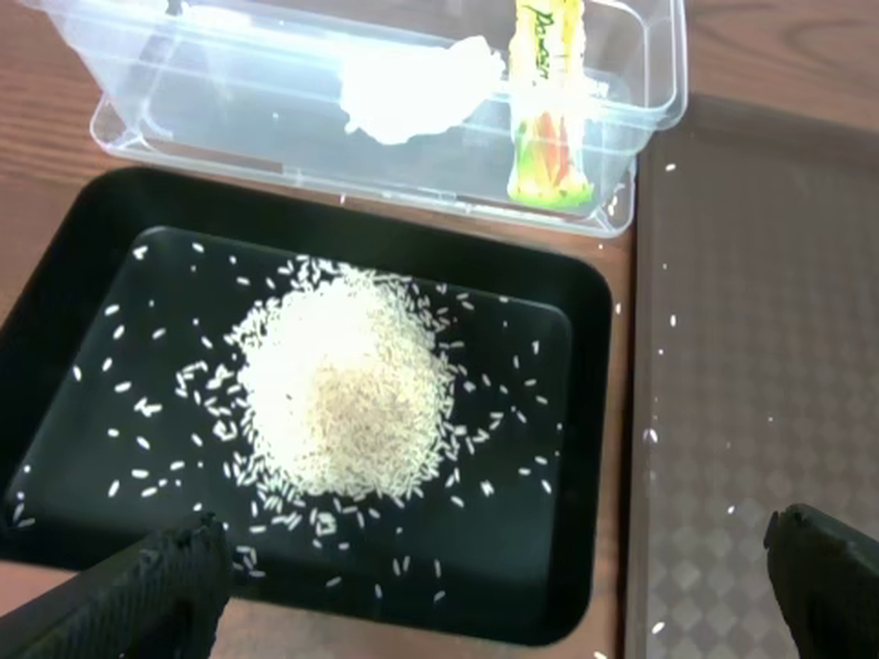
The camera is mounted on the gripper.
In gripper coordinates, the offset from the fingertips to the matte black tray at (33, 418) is 215 millimeters left, 86 millimeters down and 157 millimeters forward.
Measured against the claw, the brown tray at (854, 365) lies right.
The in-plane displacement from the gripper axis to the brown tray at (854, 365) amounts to 218 millimeters right and 105 millimeters down.
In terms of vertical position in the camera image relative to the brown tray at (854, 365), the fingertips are further down.
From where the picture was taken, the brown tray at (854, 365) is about 360 millimeters away.
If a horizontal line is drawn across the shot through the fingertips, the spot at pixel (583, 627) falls below it.
